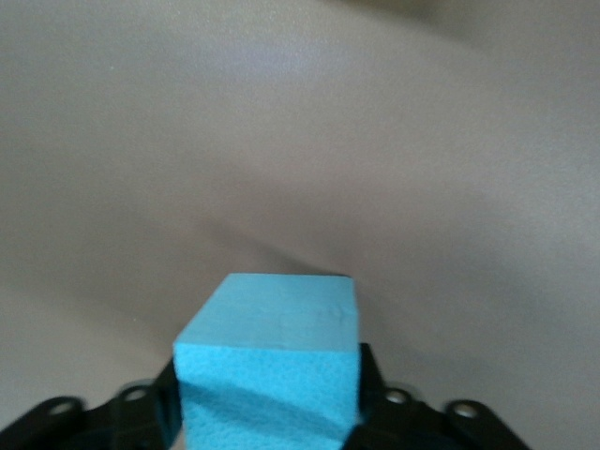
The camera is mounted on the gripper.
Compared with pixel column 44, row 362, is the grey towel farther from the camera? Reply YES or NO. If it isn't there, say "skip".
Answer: skip
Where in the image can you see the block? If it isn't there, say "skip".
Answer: column 272, row 361
